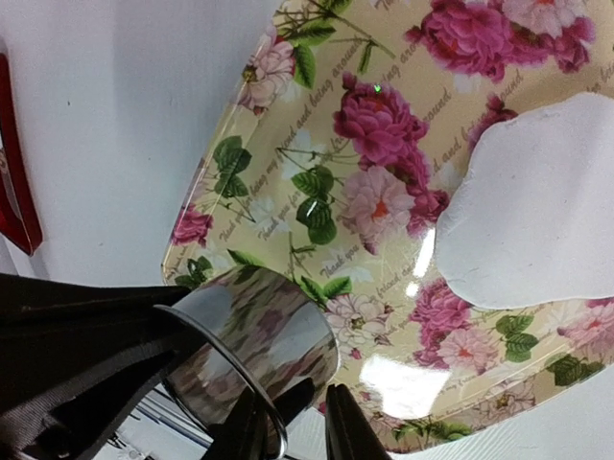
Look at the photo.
<question>How much is the distance from point (303,64) to point (259,64) in meters?</question>
<answer>0.018 m.</answer>
<question>How much is the distance from point (116,252) to point (425,111)?
[A] 0.396 m
[B] 0.240 m
[C] 0.654 m
[D] 1.080 m</question>
<answer>[B]</answer>
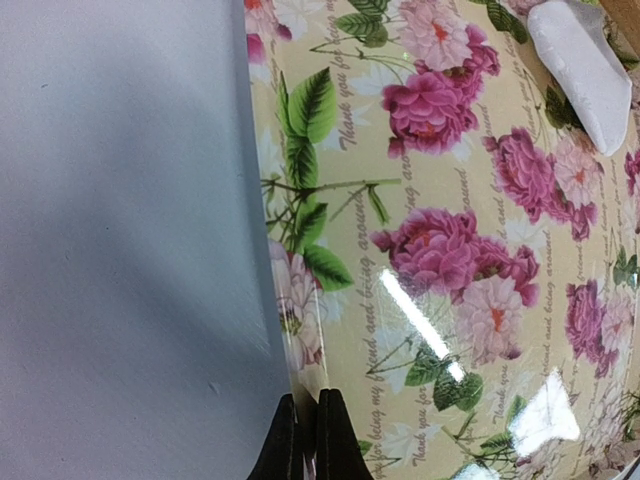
<question>How much is the distance from point (563,204) to point (145,327)?
[A] 0.159 m
[B] 0.240 m</question>
<answer>[A]</answer>
<question>How much is the distance from point (120,36) to point (180,315)?
[A] 0.100 m
[B] 0.034 m
[C] 0.070 m
[D] 0.049 m</question>
<answer>[A]</answer>
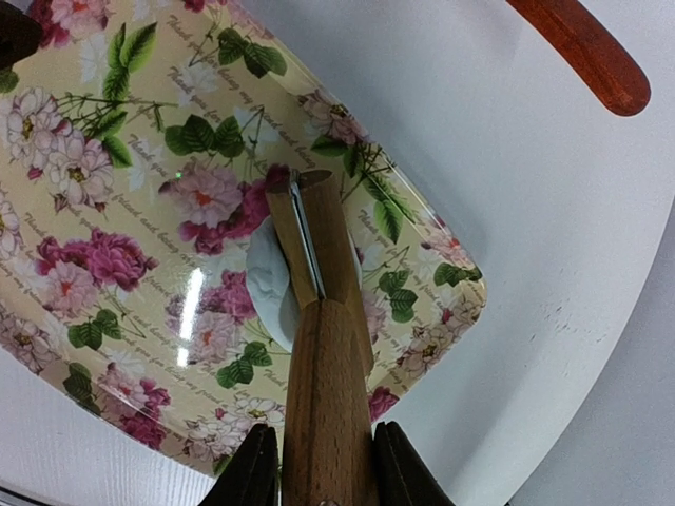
<question>How much is the distance from point (428,14) to point (400,417)?
[A] 0.466 m
[B] 0.130 m
[C] 0.883 m
[D] 0.246 m</question>
<answer>[D]</answer>
<question>How much is the distance from point (225,353) to point (59,311)?
[A] 0.088 m
[B] 0.128 m</question>
<answer>[A]</answer>
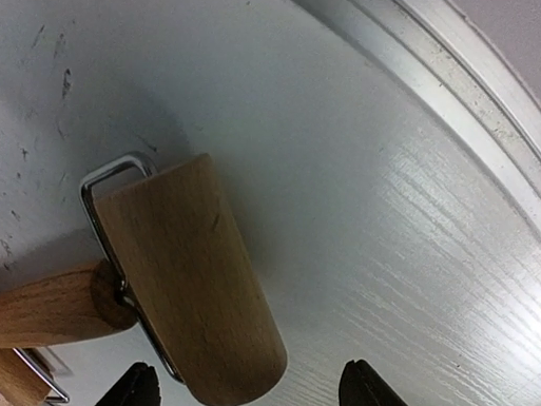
<question>How much is the distance from point (265,78) to point (388,174)?
[A] 0.024 m
[B] 0.040 m
[C] 0.067 m</question>
<answer>[B]</answer>
<question>How much is the distance from point (23,98) to point (401,246)?
[A] 0.202 m
[B] 0.331 m
[C] 0.123 m
[D] 0.075 m</question>
<answer>[C]</answer>
